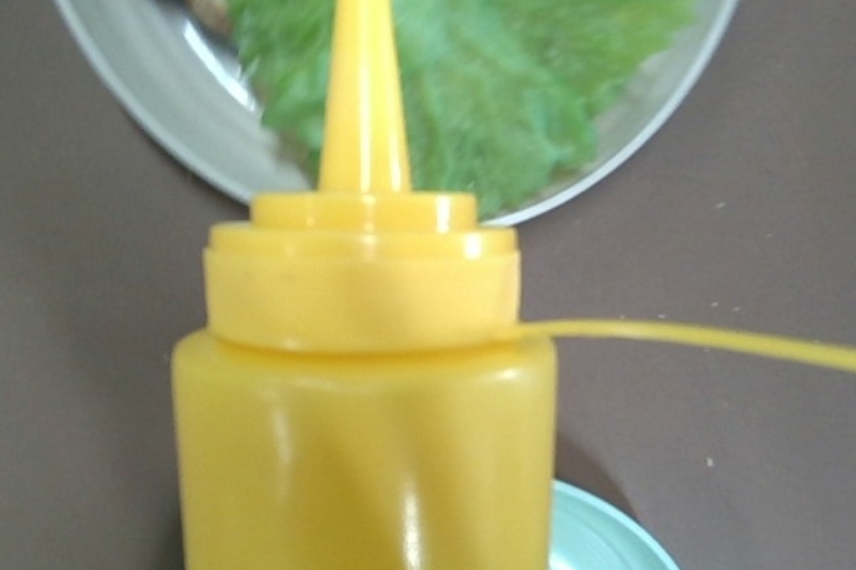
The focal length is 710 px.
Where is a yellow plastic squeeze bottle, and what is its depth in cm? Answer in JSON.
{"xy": [365, 427], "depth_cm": 7.5}
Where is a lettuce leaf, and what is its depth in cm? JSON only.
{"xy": [527, 20], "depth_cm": 18.7}
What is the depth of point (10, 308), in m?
0.228
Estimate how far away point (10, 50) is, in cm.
20.9
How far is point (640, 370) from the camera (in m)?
0.259
